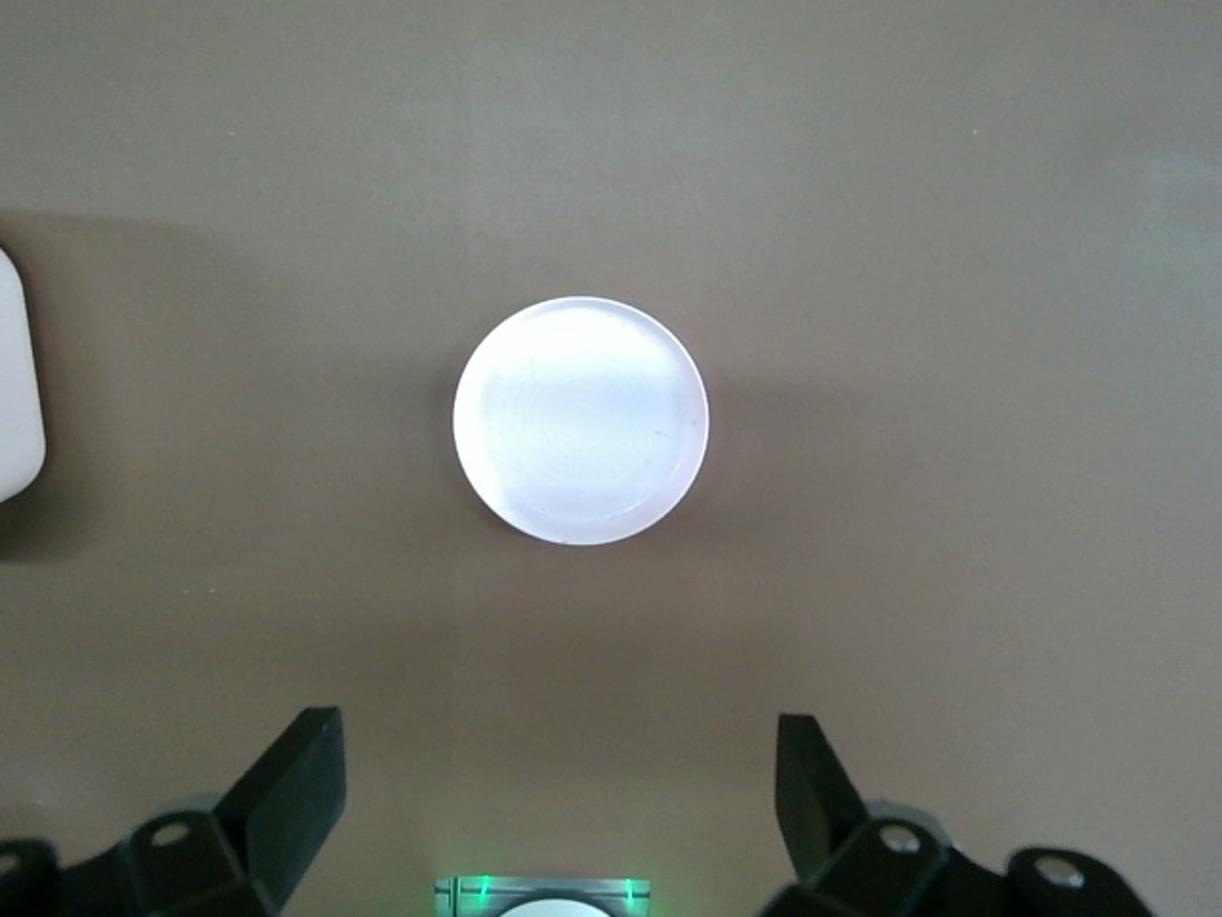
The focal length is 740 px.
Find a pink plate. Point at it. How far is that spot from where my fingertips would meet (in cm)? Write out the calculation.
Where the fingertips would meet: pixel (567, 731), depth ≈ 16.4 cm
Pink plate: pixel (581, 421), depth ≈ 55.2 cm
Forward = object depth − fingertip depth = 55.2 − 16.4 = 38.8 cm
Right of the fingertips ≈ -1.5 cm
Down from the fingertips ≈ -9.0 cm
Distance = √(forward² + right² + down²) = √(38.8² + (-1.5)² + (-9.0)²) = 39.9 cm
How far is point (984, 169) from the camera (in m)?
0.515
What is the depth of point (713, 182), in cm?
51.2
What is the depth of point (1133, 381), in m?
0.560
